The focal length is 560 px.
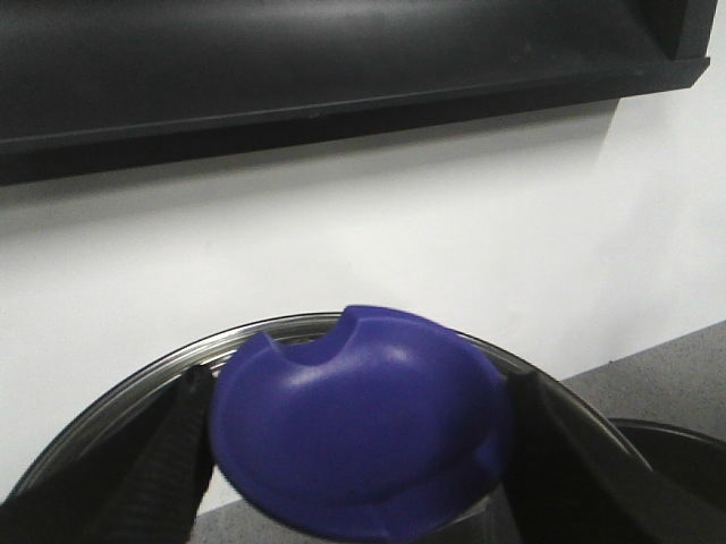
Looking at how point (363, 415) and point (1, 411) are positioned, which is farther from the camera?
point (1, 411)

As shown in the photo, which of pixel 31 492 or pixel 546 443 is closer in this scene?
pixel 31 492

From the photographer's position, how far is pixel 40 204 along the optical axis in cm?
33.0

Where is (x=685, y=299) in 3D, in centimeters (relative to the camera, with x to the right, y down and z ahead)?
(35.7, 5.6, 62.5)

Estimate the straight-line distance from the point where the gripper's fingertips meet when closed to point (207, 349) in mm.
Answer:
91

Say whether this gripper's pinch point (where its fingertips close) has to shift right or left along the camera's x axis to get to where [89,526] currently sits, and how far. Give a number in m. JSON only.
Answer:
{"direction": "left", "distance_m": 0.033}

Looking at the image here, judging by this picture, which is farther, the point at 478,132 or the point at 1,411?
the point at 478,132

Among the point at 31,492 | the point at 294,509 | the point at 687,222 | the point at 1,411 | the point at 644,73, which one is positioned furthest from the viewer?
the point at 687,222

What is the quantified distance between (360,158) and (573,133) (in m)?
0.200

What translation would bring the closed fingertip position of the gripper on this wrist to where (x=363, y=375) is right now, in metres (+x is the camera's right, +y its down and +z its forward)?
(0.000, -0.005, 0.006)

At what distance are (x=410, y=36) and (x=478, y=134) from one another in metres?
0.124

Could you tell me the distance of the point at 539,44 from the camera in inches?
14.93

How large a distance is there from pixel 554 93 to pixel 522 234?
15.1cm

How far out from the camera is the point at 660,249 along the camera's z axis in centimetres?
57.9

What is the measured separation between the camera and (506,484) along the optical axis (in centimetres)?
11.7

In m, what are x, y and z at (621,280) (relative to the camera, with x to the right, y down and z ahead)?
(0.261, 0.031, 0.572)

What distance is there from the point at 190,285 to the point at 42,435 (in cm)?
14.1

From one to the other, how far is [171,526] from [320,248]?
324mm

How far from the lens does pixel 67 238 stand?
0.343m

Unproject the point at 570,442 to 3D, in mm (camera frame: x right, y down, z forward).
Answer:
(33, 31, 91)

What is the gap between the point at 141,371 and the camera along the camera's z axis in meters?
0.185

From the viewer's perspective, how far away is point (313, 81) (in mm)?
318

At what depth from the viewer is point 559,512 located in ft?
0.312

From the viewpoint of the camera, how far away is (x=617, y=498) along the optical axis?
0.078 m

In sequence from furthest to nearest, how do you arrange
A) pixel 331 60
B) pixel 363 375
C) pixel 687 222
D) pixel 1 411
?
pixel 687 222 > pixel 1 411 > pixel 331 60 > pixel 363 375

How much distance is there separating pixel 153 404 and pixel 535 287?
1.555 feet

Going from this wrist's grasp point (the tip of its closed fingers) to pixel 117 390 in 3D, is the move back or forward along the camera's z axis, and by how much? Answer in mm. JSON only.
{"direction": "forward", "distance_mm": 62}
